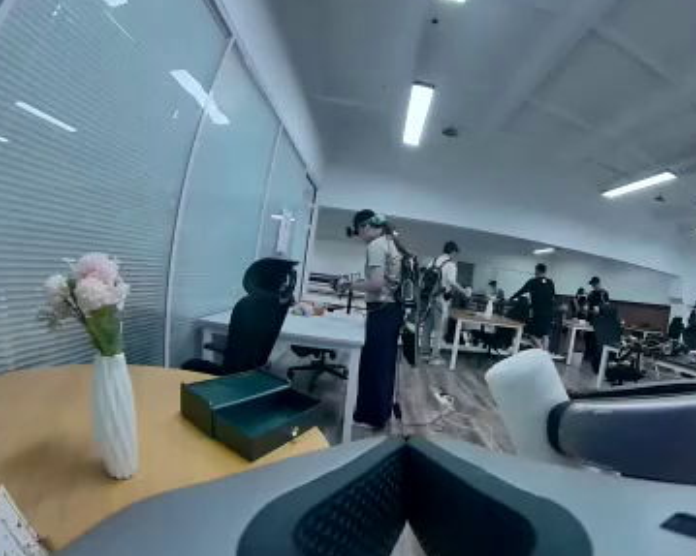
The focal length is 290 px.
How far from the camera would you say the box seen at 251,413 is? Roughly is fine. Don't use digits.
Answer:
Sixty-nine centimetres
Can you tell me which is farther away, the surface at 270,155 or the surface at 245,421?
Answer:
The surface at 270,155
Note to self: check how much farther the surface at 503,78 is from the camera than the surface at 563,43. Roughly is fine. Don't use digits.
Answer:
Eighty-one centimetres
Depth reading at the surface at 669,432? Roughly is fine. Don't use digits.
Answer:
Five centimetres
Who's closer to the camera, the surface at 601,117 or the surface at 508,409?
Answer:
The surface at 508,409
